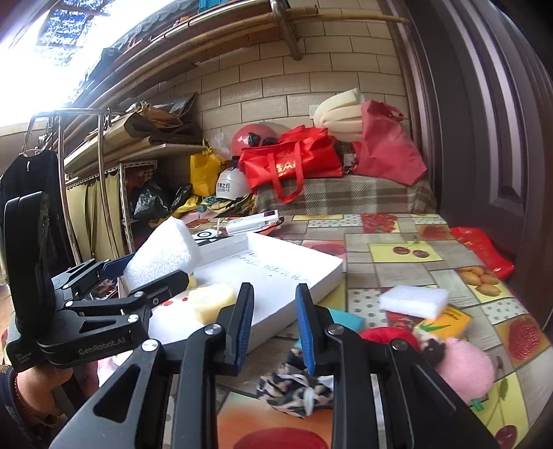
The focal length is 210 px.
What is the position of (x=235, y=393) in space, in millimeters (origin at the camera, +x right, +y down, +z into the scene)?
(-36, 147, 153)

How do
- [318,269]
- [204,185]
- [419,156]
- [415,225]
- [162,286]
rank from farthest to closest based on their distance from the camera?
[204,185] > [419,156] > [415,225] > [318,269] > [162,286]

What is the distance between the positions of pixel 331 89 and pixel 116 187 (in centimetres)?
128.5

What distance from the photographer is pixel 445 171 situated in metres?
0.58

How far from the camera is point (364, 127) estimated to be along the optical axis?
668 millimetres

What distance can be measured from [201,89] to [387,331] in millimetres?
1491

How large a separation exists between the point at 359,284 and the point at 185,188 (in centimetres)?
97.7

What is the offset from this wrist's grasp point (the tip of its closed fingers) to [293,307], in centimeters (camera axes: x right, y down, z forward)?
(2.0, 4.8, 10.7)

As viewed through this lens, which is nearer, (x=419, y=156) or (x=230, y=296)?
(x=230, y=296)

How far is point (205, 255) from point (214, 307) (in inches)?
7.37

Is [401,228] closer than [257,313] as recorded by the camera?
No

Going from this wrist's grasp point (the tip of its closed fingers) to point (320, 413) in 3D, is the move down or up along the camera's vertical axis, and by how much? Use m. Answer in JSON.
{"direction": "down", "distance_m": 0.114}

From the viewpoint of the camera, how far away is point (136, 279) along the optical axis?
0.530 ft

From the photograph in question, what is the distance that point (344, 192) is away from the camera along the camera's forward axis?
75.7cm

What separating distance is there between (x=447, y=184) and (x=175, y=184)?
52.92 inches

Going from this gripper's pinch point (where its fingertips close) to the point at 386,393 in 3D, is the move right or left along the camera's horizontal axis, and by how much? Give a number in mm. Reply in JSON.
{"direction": "right", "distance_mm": 38}

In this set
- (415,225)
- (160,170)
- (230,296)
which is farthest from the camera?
(160,170)

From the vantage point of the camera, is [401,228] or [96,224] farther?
[96,224]

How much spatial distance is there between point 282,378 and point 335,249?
13.84 inches

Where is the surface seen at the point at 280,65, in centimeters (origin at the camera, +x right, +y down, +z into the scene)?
(3.1, -96.2, 93.4)

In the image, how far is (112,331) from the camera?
8.3cm

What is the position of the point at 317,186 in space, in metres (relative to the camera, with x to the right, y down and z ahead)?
(0.162, -0.179, 0.783)

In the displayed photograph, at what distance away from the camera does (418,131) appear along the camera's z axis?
712 mm

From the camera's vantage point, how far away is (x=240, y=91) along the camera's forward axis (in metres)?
1.04

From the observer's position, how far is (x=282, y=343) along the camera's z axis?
0.22 meters

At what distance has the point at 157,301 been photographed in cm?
12.7

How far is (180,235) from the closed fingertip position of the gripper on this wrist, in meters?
0.09
